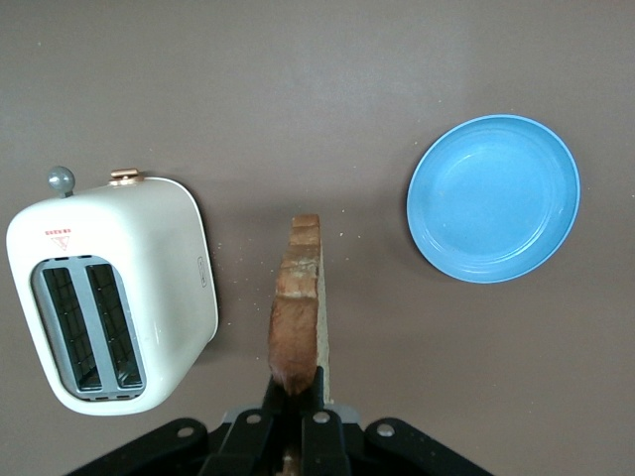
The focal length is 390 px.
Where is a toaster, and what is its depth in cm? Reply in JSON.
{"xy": [111, 268], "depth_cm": 34.5}
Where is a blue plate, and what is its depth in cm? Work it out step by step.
Location: (494, 190)
Edges: (408, 199), (578, 199)
Size in pixels = 578 - 408 = 170 px
Physical size ~ 19.6 cm
Distance = focal length * physical size / size in pixels = 390 * 19.6 / 170 = 45.0 cm
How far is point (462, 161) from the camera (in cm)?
45.2
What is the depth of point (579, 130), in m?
0.45
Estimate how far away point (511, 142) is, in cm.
44.2
